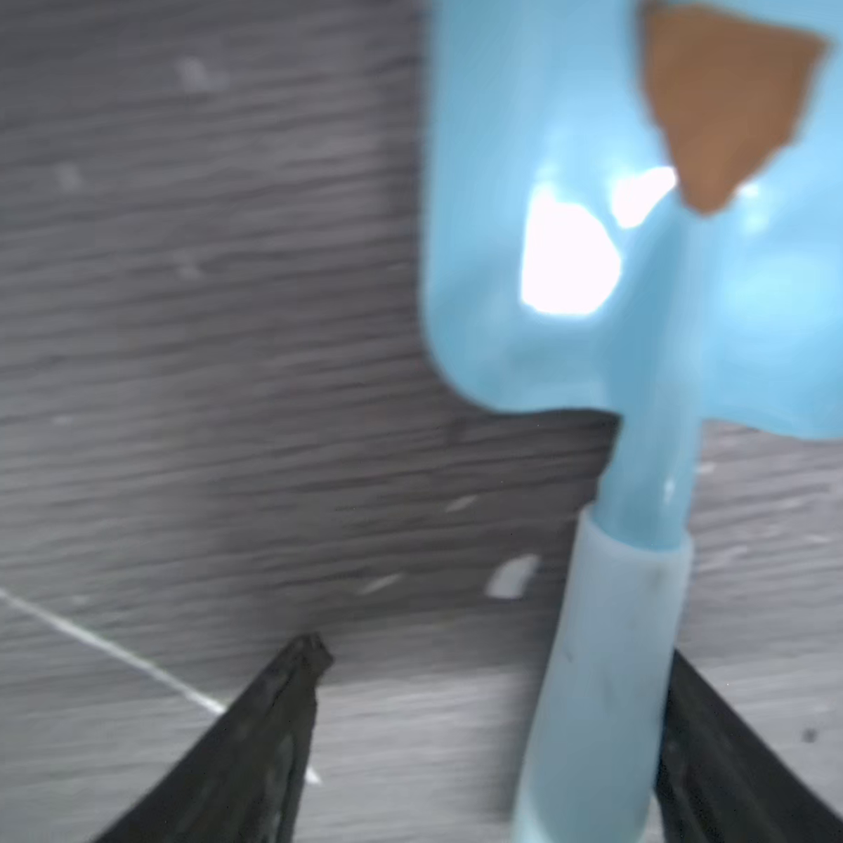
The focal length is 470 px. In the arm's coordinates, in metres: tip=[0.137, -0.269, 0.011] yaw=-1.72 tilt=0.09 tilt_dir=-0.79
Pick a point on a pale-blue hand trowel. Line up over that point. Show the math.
Pale-blue hand trowel: pixel (799, 314)
Where the gripper would land: (467, 666)
Gap right in the image ≈ 0.049 m
Gap up in the image ≈ 0.068 m
Image right, in the arm's axes = (cos(yaw), sin(yaw)) = (cos(-1.72), sin(-1.72)) = (-0.149, -0.989)
Image up, in the arm's axes = (-sin(yaw), cos(yaw)) = (0.989, -0.149)
Move = gap right × image right + gap up × image up = 0.049 × (-0.149, -0.989) + 0.068 × (0.989, -0.149) = (0.060, -0.059) m
Goal = tip + move = (0.137, -0.269) + (0.060, -0.059) = (0.197, -0.328) m
Length of the move = √(0.060² + (-0.059)²) = 0.084 m
Lined up before moving (within 0.02 m)? 0.084 ≥ 0.02, so no
